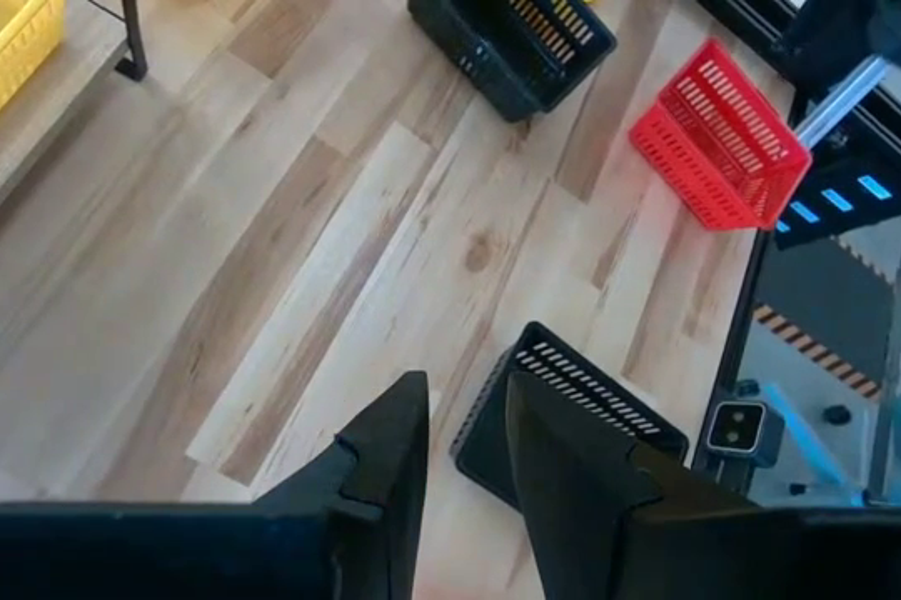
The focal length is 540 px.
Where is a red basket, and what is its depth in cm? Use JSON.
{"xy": [714, 139], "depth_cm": 54.0}
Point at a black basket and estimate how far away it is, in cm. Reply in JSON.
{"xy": [526, 47], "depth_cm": 46.6}
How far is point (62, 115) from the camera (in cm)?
29.4
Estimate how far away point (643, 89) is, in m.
0.521
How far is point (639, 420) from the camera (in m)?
0.393
